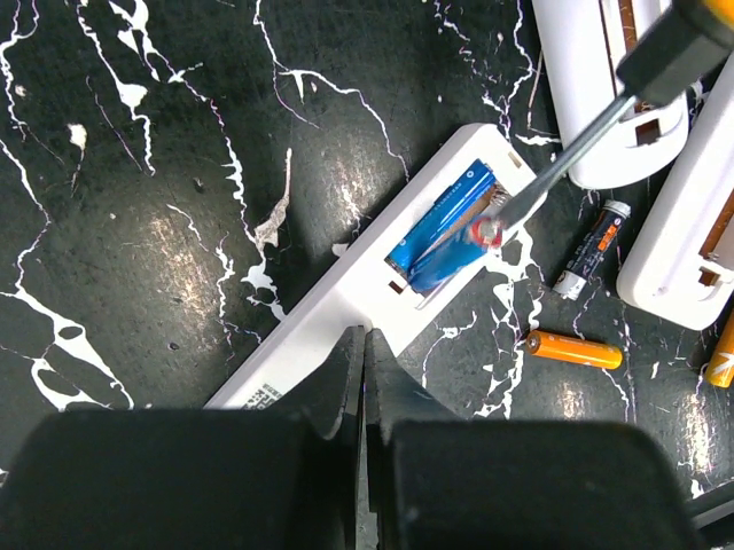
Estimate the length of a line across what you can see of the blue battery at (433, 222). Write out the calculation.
True size ≈ 4.3 cm
Opposite edges: (393, 263), (488, 169)
Size in pixels = √((488 − 393)² + (263 − 169)²) = 134 px
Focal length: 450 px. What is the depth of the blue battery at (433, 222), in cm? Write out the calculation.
Depth = focal length × true size ÷ size in pixels = 450 × 4.3 ÷ 134 = 14.4 cm
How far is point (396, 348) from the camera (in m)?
0.157
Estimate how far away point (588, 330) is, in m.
0.197
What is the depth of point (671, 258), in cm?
17.3
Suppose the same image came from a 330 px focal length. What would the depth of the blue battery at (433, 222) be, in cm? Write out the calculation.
Depth = focal length × true size ÷ size in pixels = 330 × 4.3 ÷ 134 = 10.6 cm
